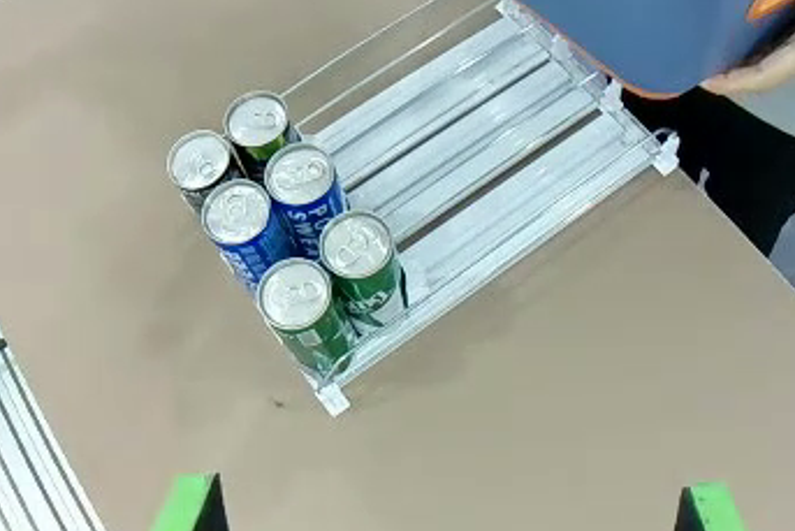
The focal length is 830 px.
Input: How far is the blue bin from me, looking through this camera?
A. 60 cm
B. 42 cm
Output: B.
Input: how wide the green can at column 295, row 293 is? A rough figure will do.
Output: 4 cm
Input: Find the real distance, not the image one, between the blue bin at column 661, row 24 and the rack at column 467, row 128.
A. 14 cm
B. 55 cm
C. 22 cm
D. 35 cm
Output: D.
Input: Estimate the camera's range to the green can at column 295, row 293.
A. 6 cm
B. 27 cm
C. 13 cm
D. 56 cm
Output: D.
Input: Please report the distance between the lens and the rack at column 467, row 128.
A. 39 cm
B. 76 cm
Output: B.
